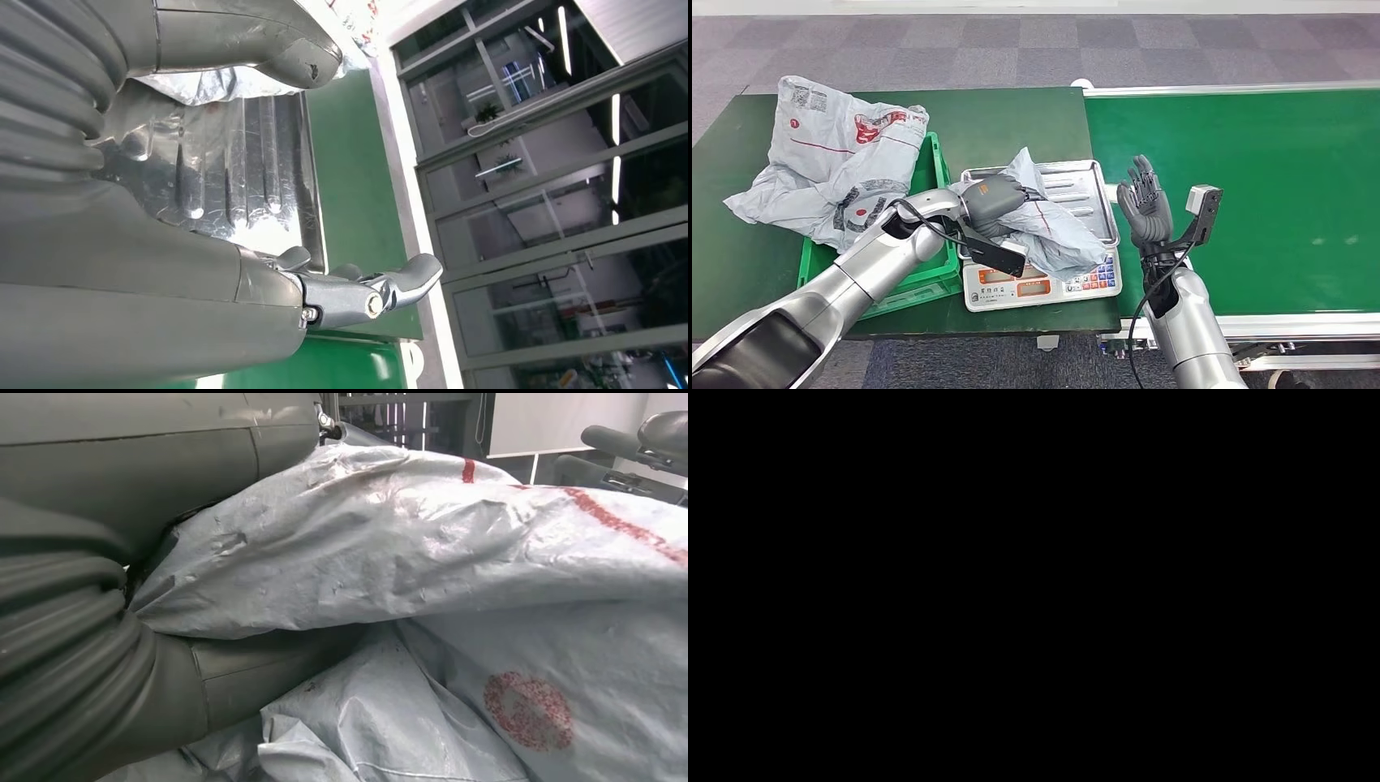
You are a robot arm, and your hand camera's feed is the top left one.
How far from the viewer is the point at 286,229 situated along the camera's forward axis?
0.32 m

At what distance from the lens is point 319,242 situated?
0.34m

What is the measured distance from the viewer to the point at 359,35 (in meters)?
0.59
